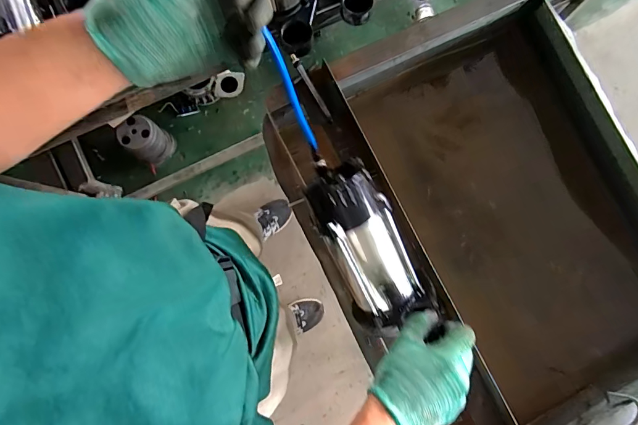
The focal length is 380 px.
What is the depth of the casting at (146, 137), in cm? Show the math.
Edge pixels: (121, 122), (170, 158)
True size ≈ 21.2 cm
Size in pixels = √((170 − 121)² + (158 − 122)²) = 61 px
Distance = focal length × true size / size in pixels = 380 × 21.2 / 61 = 132.1 cm
